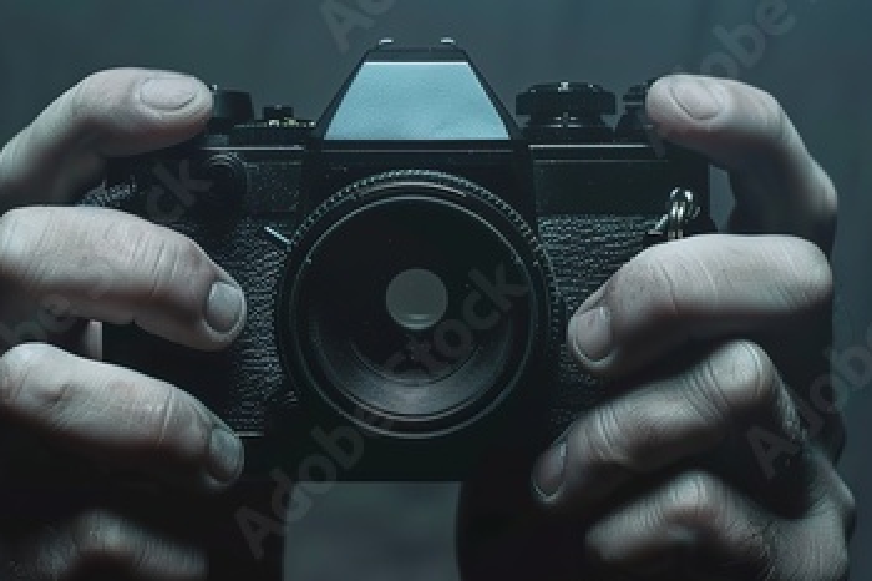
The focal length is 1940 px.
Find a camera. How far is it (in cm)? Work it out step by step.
Pixel: (407, 260)
Endpoints: (103, 350), (706, 170)
Size in the image = √((706 − 103)² + (350 − 170)²) = 629 px
Physical size ≈ 14.1 cm
Distance from the camera = focal length × physical size / size in the image = 1940 × 14.1 / 629 = 43.5 cm
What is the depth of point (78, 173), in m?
0.463
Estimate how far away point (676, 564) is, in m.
0.431
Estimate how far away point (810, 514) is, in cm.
44.9
